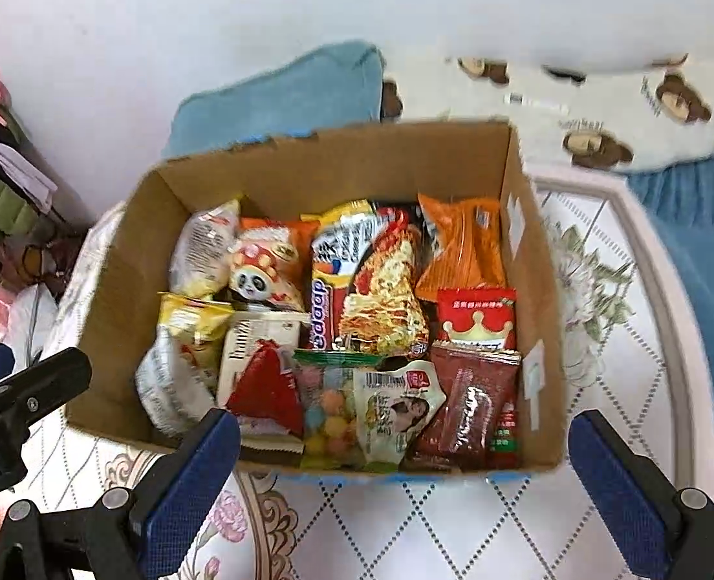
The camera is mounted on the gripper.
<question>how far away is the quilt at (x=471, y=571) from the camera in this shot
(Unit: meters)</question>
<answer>0.217</answer>
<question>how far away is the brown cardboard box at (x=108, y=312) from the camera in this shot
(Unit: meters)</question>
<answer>0.300</answer>
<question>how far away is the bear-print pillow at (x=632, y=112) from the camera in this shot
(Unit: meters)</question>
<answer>0.698</answer>
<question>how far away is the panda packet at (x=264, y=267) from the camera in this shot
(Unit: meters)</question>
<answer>0.322</answer>
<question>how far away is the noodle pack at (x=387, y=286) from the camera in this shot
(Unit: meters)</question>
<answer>0.292</answer>
